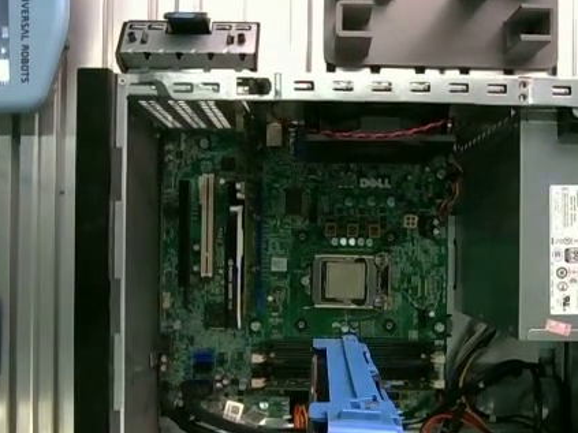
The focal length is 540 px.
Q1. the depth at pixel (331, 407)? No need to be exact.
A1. About 14 centimetres

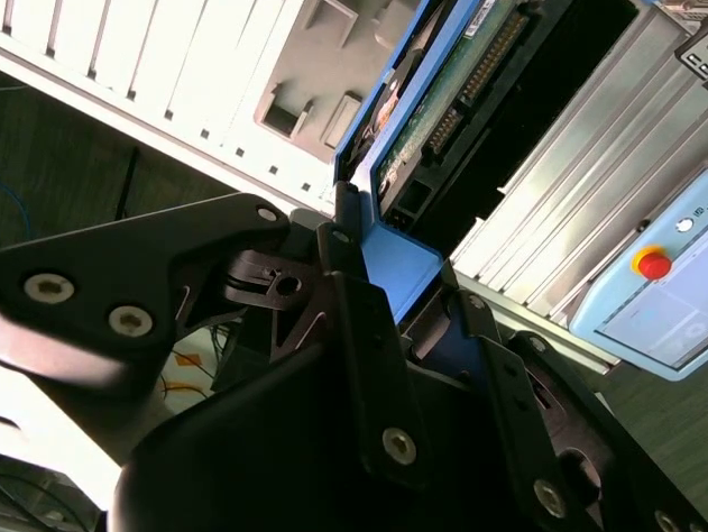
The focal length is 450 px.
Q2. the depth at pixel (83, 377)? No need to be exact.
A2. About 7 centimetres

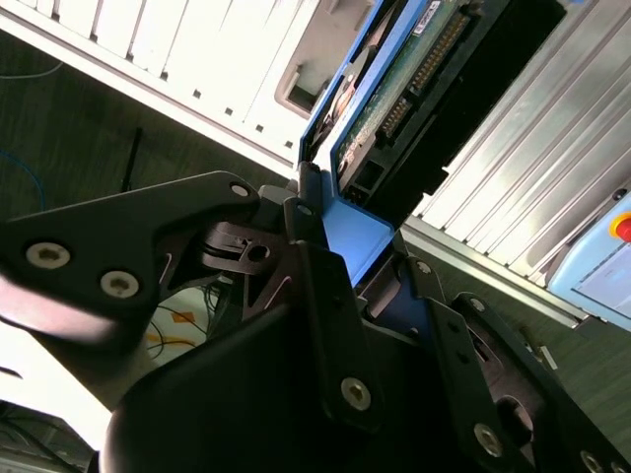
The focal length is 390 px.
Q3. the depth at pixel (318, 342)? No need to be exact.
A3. About 7 centimetres

